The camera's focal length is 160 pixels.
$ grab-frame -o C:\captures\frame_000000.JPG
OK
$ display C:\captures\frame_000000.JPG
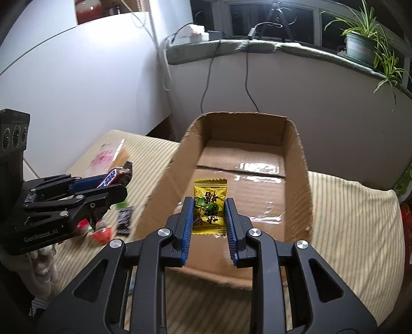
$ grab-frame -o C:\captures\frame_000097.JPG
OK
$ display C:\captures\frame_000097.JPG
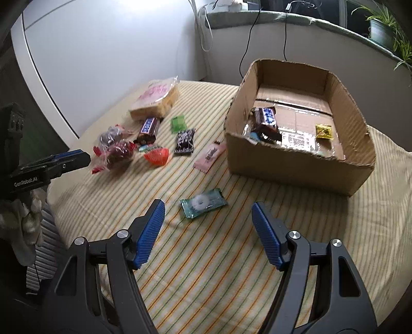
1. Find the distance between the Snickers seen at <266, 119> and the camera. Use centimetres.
19.3 cm
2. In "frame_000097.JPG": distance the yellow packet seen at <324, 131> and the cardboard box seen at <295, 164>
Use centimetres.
11.9 cm
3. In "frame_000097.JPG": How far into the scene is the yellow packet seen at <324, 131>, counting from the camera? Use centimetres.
18.3 cm
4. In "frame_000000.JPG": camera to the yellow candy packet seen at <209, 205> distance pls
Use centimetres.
11.7 cm
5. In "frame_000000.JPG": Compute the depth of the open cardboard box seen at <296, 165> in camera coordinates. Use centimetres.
20.0 cm
